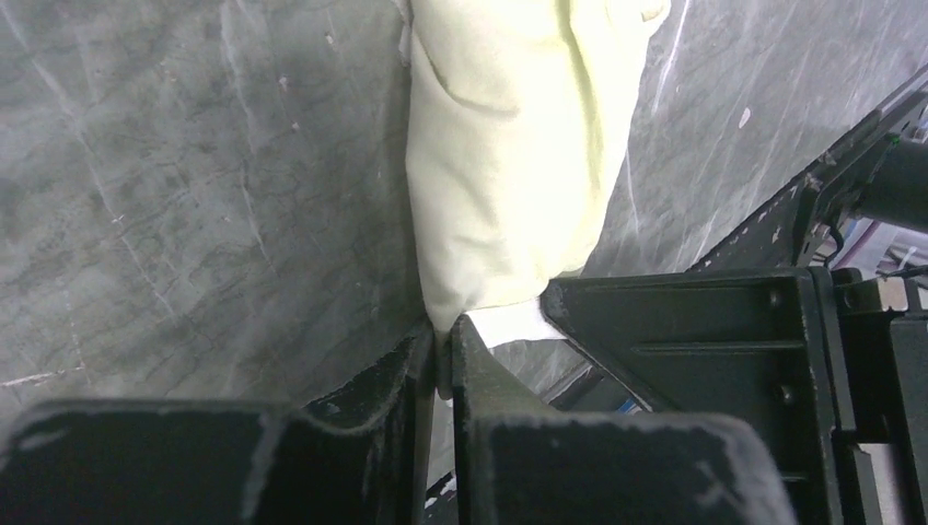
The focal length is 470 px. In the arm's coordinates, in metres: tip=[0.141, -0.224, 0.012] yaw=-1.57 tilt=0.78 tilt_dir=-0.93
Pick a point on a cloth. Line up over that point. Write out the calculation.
Cloth: pixel (526, 66)
Going straight down, the gripper lands at: (434, 314)
Gap right in the picture ≈ 0.014 m
Gap up in the picture ≈ 0.075 m
Picture right, in the arm's axes = (cos(yaw), sin(yaw)) = (cos(-1.57), sin(-1.57)) = (0.001, -1.000)
Picture up, in the arm's axes = (-sin(yaw), cos(yaw)) = (1.000, 0.001)
Move = gap right * picture right + gap up * picture up = 0.014 * (0.001, -1.000) + 0.075 * (1.000, 0.001) = (0.075, -0.014) m
Goal = tip + move = (0.141, -0.224) + (0.075, -0.014) = (0.216, -0.238) m
Length of the move = sqrt(0.075^2 + (-0.014)^2) = 0.076 m
Already lined up (within 0.02 m)? 0.076 >= 0.02, so no
